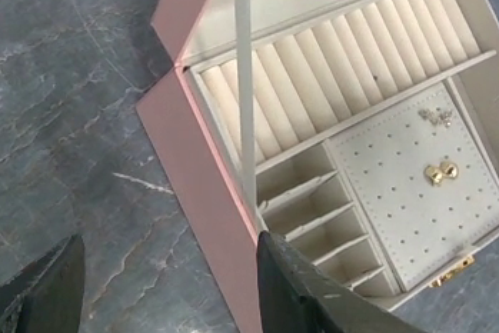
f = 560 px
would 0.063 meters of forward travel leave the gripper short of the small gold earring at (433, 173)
Yes.
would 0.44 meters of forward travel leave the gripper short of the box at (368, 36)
No.
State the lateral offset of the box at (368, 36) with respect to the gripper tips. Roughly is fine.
I need to move sideways to line up with the box at (368, 36), and the move is 12 centimeters to the right.
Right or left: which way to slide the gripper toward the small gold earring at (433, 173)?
The small gold earring at (433, 173) lies to the gripper's right.
